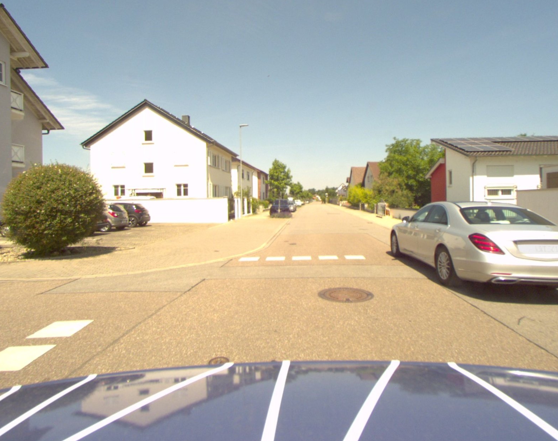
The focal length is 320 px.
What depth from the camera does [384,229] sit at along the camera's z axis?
18906mm

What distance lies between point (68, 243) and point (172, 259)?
2.72 m

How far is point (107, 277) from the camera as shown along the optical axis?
7693 mm

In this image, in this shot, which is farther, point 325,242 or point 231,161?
point 231,161

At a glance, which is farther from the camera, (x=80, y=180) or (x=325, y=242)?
(x=325, y=242)

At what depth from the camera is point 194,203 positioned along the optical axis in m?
23.4

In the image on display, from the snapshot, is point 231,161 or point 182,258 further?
point 231,161

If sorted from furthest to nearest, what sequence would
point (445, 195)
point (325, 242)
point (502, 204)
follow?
point (445, 195)
point (502, 204)
point (325, 242)

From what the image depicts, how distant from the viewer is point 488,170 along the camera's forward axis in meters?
20.9

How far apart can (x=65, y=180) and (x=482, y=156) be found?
22.3 metres

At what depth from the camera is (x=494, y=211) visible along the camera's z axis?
68.8ft

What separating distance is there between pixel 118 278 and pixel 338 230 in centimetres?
1254

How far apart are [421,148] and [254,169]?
24865 mm

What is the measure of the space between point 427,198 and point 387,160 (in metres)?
7.92

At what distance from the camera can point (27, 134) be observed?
2001cm

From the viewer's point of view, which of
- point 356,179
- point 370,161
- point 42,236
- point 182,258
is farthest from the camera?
point 356,179

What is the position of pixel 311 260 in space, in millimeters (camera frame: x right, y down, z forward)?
(958, 1137, 9344)

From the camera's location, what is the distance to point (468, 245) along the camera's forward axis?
4.88 meters

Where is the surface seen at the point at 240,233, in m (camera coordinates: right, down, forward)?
(-1.97, 0.63, 16.95)

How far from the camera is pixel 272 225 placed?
839 inches

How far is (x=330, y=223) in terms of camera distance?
23093 millimetres

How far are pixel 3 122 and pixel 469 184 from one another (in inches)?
1074

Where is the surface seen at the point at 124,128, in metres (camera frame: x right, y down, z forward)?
(-13.44, -8.11, 28.14)
